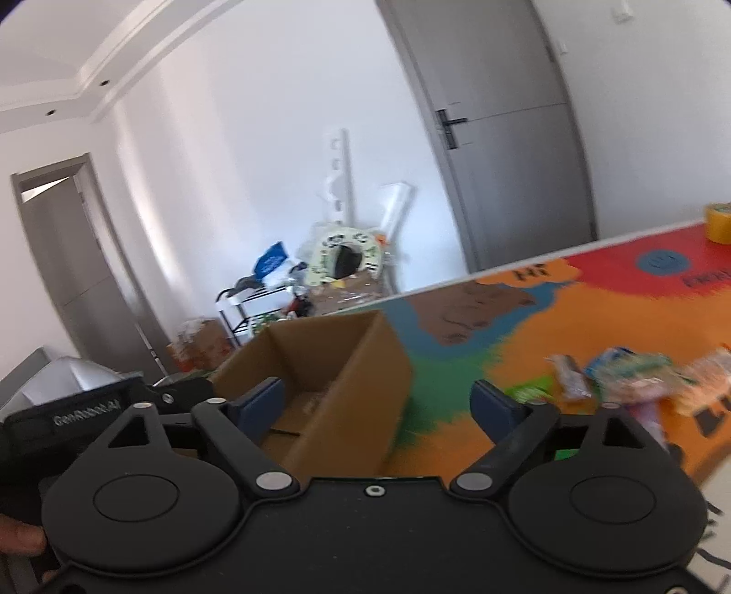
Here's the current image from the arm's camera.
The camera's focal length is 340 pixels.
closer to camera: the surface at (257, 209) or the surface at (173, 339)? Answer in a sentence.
The surface at (257, 209) is closer.

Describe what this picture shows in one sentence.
A black two-fingered gripper is held over a table with a colourful map-like surface, with an open cardboard box on the left, a group of small packaged items on the right, and white walls with grey doors behind.

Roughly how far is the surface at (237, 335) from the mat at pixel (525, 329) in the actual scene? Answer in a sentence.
That's roughly 2.32 meters.

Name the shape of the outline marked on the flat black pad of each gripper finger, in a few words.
Round, like a circle or oval

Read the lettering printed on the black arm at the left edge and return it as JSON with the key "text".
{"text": "GenRobot.Ai"}

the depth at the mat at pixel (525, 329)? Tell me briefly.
Close to 0.39 meters.

